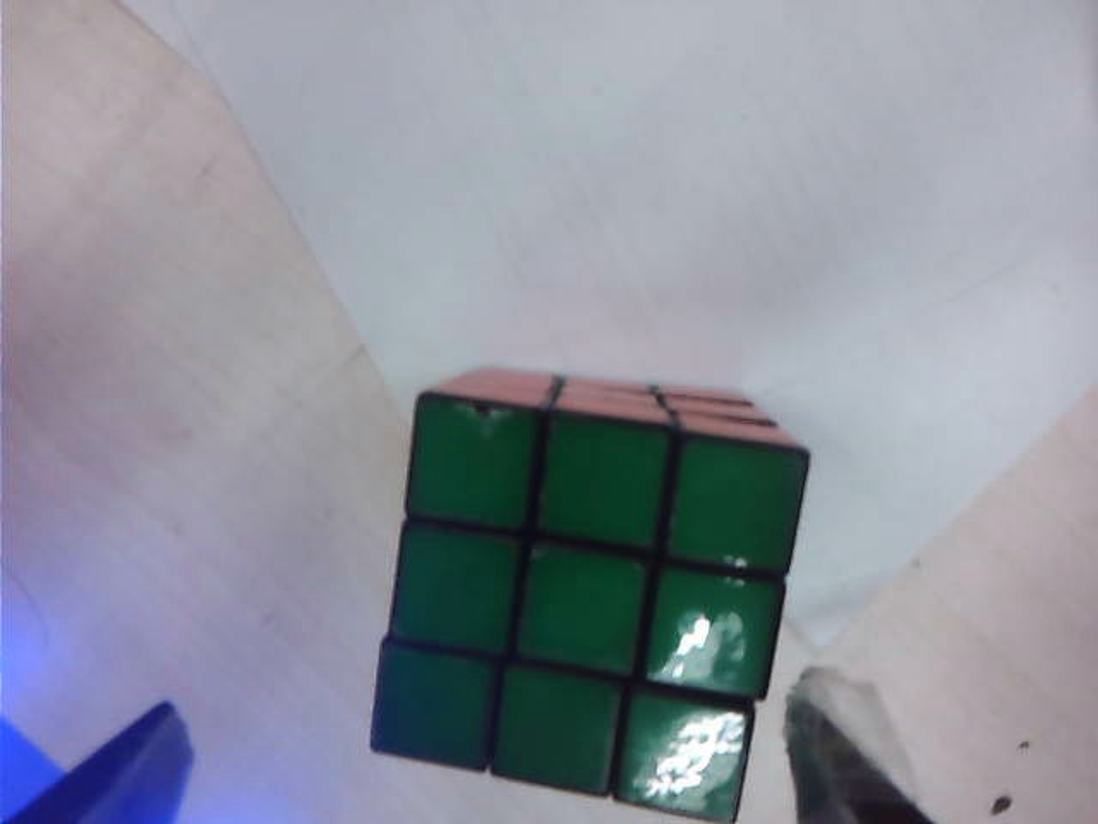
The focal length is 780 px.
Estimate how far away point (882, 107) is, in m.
0.16
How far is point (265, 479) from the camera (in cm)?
18.1
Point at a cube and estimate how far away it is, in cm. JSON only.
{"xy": [592, 610], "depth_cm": 11.8}
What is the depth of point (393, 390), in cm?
17.6
